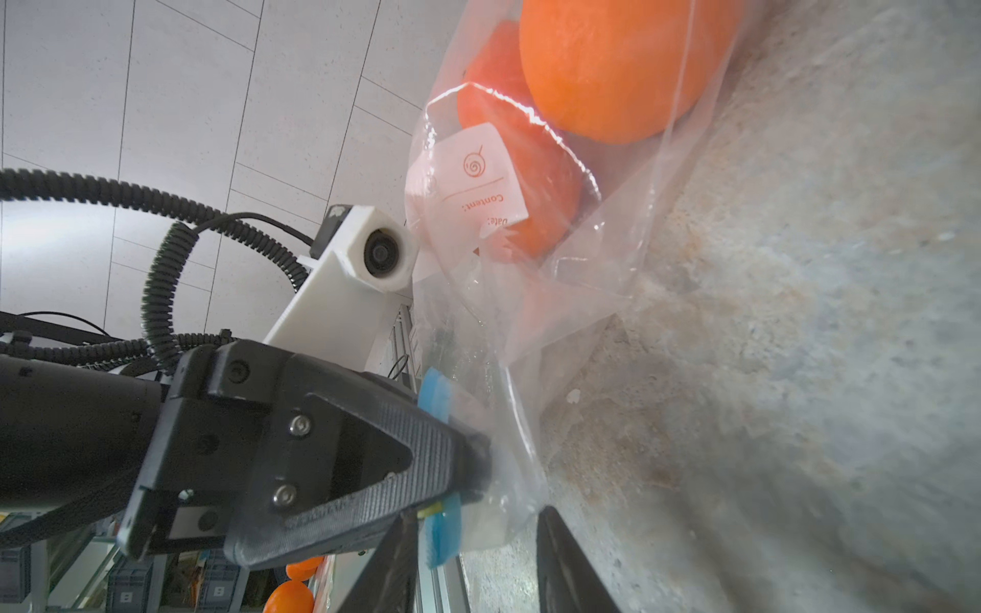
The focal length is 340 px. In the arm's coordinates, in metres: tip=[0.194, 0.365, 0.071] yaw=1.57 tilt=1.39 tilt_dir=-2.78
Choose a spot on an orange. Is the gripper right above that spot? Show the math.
Orange: at (601, 52)
Going straight down, the gripper lands at: (638, 536)
Offset right in the picture ≈ 0.081 m (as if seen from straight overhead; perspective puts the point's pixel left of the landing spot)
Offset up in the picture ≈ 0.120 m
Picture right, in the arm's axes = (cos(yaw), sin(yaw)) = (cos(1.57), sin(1.57)) = (0.001, 1.000)
Picture up, in the arm's axes = (-sin(yaw), cos(yaw)) = (-1.000, 0.001)
Move = offset right × picture right + offset up × picture up = 0.081 × (0.001, 1.000) + 0.120 × (-1.000, 0.001) = (-0.120, 0.081) m
New position = tip + move = (0.194, 0.365) + (-0.120, 0.081) = (0.074, 0.446) m
Length of the move = √((-0.120)² + 0.081²) = 0.145 m
Lined up (within 0.02 m)? 0.145 ≥ 0.02, so no
